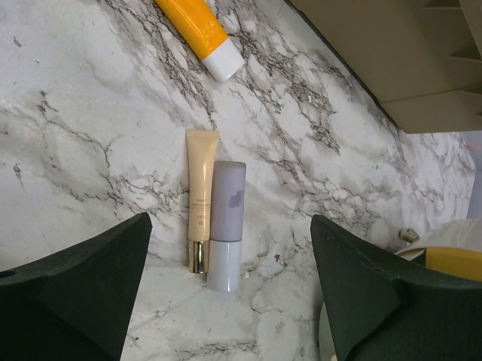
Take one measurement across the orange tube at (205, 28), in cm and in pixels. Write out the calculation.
True span ≈ 3.3 cm
Edges: (186, 43), (217, 20)
Apparent span = √((217 - 186)² + (43 - 20)²) = 39 px
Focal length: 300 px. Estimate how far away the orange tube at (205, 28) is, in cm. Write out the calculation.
Distance from the camera = focal length × true span / apparent span = 300 × 3.3 / 39 = 25.4 cm
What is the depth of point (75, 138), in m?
0.210
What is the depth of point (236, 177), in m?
0.264
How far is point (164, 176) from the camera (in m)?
0.253
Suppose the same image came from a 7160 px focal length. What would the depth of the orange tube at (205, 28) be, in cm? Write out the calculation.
Distance from the camera = focal length × true span / apparent span = 7160 × 3.3 / 39 = 605.8 cm
